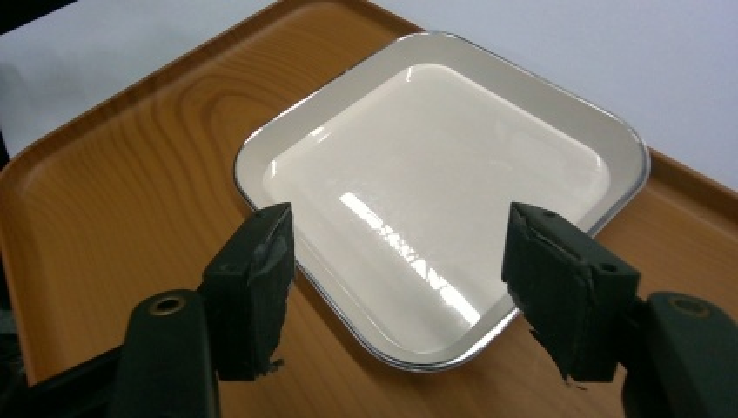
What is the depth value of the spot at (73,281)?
Estimated at 7.6 inches.

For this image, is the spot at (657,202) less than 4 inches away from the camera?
no

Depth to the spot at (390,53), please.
It's 8.8 inches away.

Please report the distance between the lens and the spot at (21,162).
9.4 inches, roughly.

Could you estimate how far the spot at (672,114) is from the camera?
The camera is 7.6 inches from the spot at (672,114).

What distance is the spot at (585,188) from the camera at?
Its depth is about 6.8 inches.

